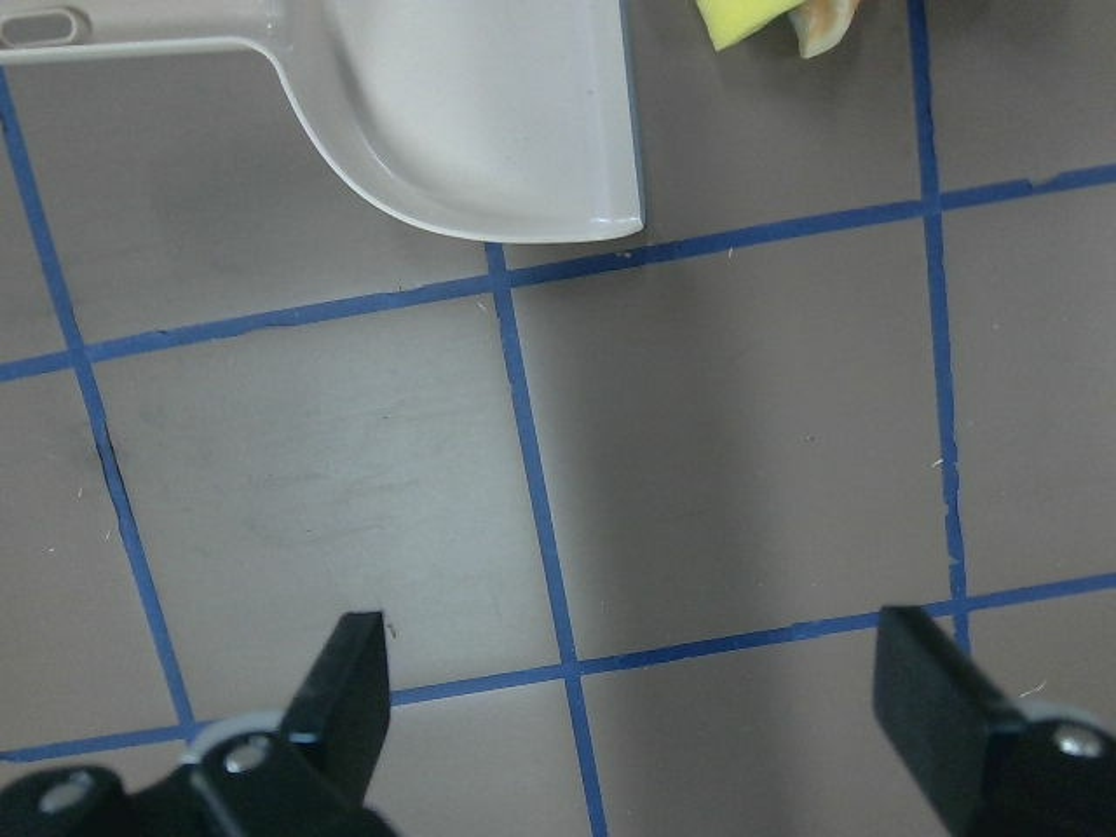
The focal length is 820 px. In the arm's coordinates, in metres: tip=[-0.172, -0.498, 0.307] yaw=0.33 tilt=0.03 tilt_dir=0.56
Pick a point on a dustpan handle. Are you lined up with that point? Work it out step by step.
Dustpan handle: pixel (40, 30)
Spot straight below the gripper: (589, 378)
Gap right in the image ≈ -0.231 m
Gap up in the image ≈ 0.165 m
Image right, in the arm's axes = (cos(yaw), sin(yaw)) = (cos(0.33), sin(0.33)) = (0.946, 0.324)
Image up, in the arm's axes = (-sin(yaw), cos(yaw)) = (-0.324, 0.946)
Move = gap right · image right + gap up · image up = -0.231 · (0.946, 0.324) + 0.165 · (-0.324, 0.946) = (-0.272, 0.081) m
New position = tip + move = (-0.172, -0.498) + (-0.272, 0.081) = (-0.444, -0.417) m
Distance to move = √((-0.272)² + 0.081²) = 0.284 m
Lined up (within 0.02 m)? 0.284 ≥ 0.02, so no
